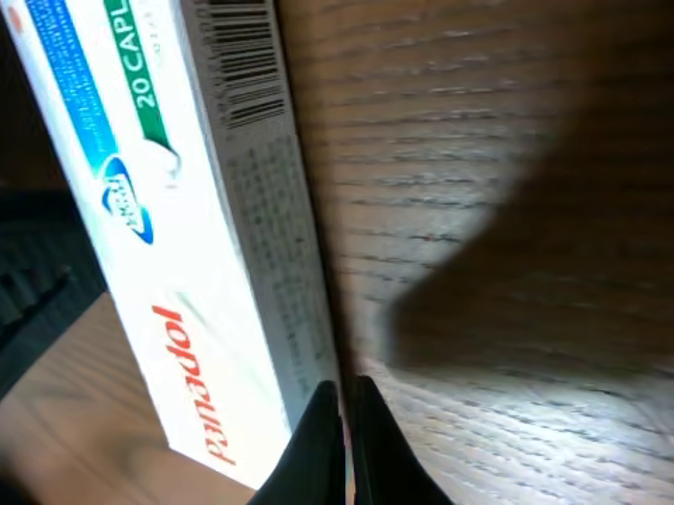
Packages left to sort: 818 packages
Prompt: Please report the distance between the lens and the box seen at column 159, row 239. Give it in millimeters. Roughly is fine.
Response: It's 84 millimetres away.

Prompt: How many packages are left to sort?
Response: 818 packages

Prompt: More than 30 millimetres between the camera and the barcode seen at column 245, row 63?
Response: yes

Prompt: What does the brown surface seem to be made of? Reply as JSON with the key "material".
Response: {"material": "wood"}

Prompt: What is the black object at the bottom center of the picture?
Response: the gripper's fingertips

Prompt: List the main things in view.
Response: caplet box, brown wooden surface, black gripper tips

